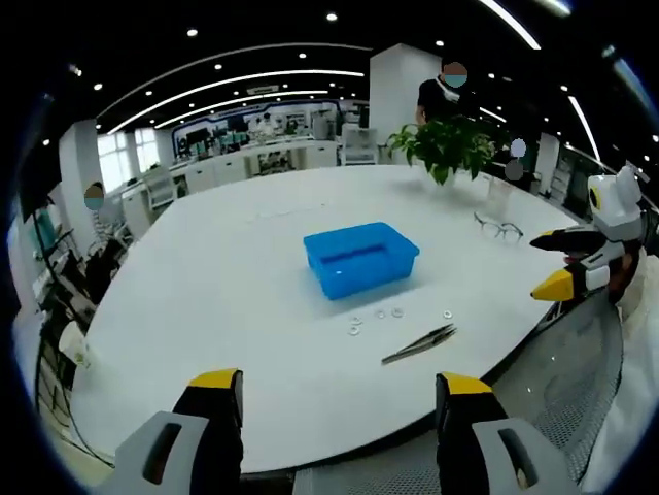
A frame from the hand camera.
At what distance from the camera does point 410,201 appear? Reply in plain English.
Point 410,201 sits about 26.2in away.
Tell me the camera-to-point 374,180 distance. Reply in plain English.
Roughly 33.5in.
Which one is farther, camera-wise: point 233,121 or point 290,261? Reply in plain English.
point 233,121
